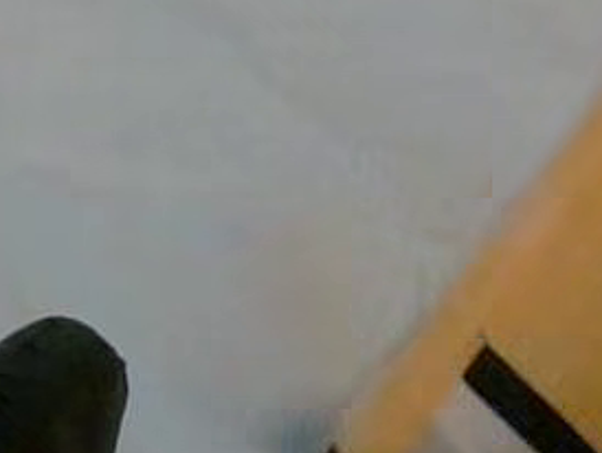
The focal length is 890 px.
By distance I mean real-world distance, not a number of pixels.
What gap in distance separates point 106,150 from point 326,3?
0.053m

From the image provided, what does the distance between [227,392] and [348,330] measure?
0.026m

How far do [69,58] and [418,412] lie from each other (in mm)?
106

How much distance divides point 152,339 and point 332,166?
1.84 inches

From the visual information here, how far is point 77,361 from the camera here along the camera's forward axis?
0.093m

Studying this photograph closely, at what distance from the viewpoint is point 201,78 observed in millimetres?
181

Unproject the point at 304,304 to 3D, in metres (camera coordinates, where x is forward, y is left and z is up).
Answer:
(0.159, -0.001, -0.014)

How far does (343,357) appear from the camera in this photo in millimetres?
150

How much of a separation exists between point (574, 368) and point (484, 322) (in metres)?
0.016

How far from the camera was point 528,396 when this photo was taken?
136 mm

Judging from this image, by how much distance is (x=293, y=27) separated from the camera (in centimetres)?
18.0

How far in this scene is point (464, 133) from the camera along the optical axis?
159 millimetres

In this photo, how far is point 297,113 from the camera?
6.80 inches

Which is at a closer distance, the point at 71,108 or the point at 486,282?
the point at 486,282

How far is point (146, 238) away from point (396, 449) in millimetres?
65

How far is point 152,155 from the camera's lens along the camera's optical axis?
177 mm

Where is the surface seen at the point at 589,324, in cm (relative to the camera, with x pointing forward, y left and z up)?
(13.5, -4.5, -1.5)

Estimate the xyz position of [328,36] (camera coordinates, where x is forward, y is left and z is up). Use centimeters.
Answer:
(17.7, -0.6, 3.7)

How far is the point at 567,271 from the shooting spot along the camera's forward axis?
13.9 cm
